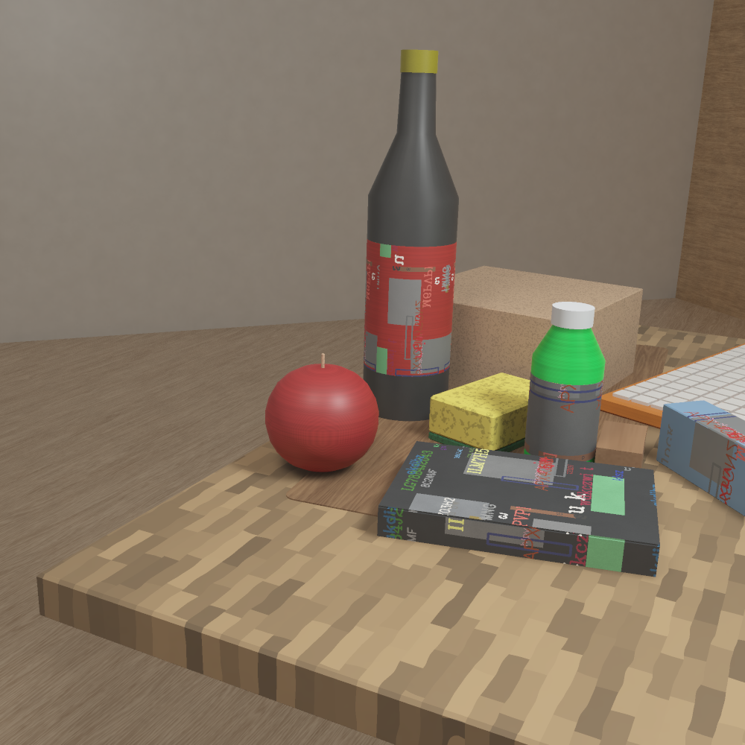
What's the depth to the bottle at 565,387?
(A) 34 cm (B) 65 cm
B
Tell me the distance from the viewpoint to the spot at 90,535.
(A) 223 cm (B) 416 cm
A
the camera and the book at 525,507 less than 26 cm apart?
(A) No (B) Yes
A
